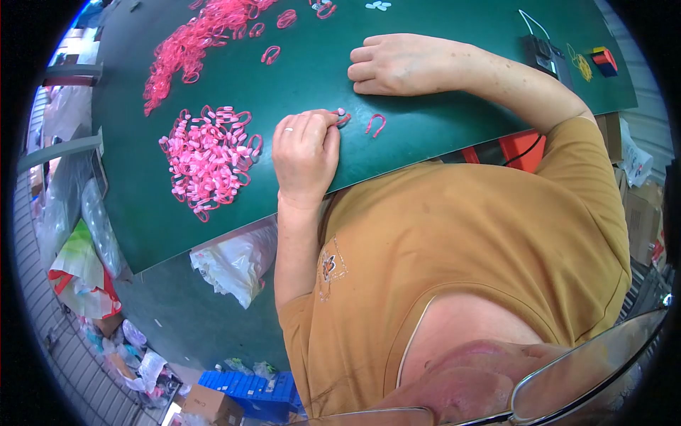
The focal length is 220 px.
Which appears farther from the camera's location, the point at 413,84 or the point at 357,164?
the point at 357,164

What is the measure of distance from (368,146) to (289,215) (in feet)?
0.495

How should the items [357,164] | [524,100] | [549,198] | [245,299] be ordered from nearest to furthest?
[549,198] < [524,100] < [357,164] < [245,299]

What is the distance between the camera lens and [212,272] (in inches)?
25.28

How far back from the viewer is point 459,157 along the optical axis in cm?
100.9

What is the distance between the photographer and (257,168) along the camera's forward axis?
319 mm

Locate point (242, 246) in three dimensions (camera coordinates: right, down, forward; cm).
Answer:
(-43.1, 12.6, 80.6)

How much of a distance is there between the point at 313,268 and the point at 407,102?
30.0 cm

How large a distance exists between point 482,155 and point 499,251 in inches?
39.41

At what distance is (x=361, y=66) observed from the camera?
214 mm

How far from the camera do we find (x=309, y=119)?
23.4 centimetres

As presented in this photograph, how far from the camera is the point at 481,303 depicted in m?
0.139

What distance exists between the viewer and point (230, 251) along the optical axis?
77.9 cm

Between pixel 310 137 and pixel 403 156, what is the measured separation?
14.8cm

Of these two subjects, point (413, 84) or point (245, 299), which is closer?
point (413, 84)

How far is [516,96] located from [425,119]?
0.150 meters

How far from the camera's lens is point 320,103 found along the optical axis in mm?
286

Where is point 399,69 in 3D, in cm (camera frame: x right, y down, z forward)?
(5.5, -15.9, 19.3)

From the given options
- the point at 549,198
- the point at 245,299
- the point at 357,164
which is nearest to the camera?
the point at 549,198

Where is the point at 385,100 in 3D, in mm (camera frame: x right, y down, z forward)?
(54, -173, 291)

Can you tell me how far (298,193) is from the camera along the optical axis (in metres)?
0.276

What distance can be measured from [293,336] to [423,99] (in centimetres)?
39.8
